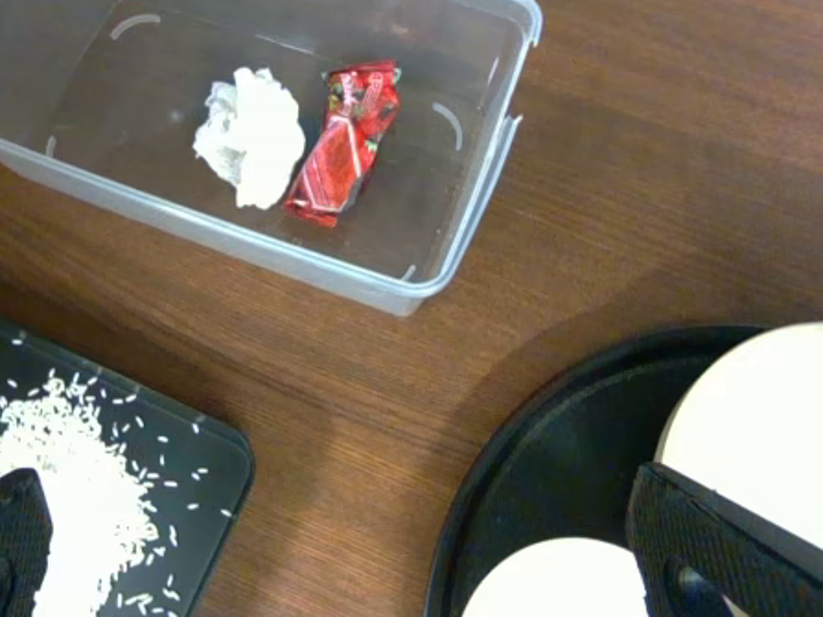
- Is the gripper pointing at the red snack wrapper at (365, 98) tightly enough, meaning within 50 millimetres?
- Yes
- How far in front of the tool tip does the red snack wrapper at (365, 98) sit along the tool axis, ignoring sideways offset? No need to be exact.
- Estimated 0.34 metres.
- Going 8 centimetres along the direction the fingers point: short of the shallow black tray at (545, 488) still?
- Yes
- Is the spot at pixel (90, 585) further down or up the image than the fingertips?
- In the image, the spot at pixel (90, 585) appears further down.
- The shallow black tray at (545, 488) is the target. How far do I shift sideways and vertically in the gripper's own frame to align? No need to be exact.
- Move the gripper 0.12 metres to the right and 0.18 metres down.
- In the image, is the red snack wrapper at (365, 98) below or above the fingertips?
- The red snack wrapper at (365, 98) appears above the fingertips in the image.
